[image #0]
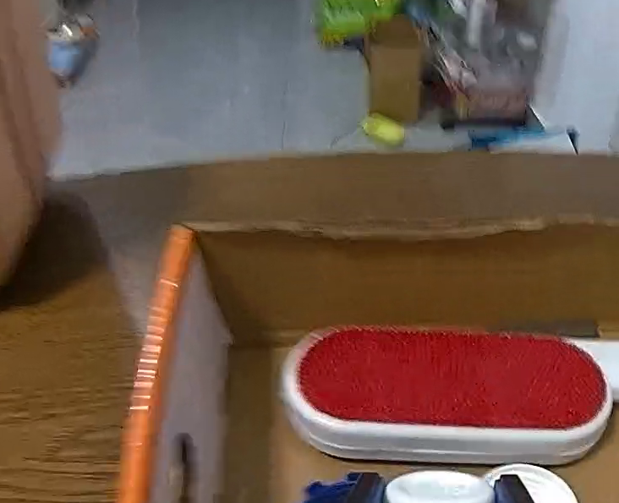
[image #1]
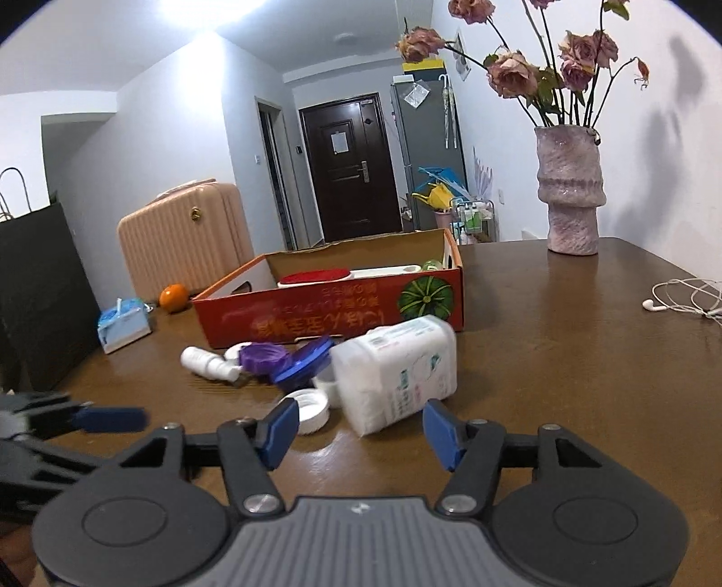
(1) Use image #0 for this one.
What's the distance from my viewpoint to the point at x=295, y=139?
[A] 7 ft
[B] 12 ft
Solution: A
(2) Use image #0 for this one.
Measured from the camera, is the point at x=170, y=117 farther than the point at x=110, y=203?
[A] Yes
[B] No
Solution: A
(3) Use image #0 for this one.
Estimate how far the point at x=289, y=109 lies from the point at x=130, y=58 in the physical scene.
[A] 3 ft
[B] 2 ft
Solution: A
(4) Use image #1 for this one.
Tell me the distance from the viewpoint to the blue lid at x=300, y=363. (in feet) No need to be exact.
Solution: 1 ft.
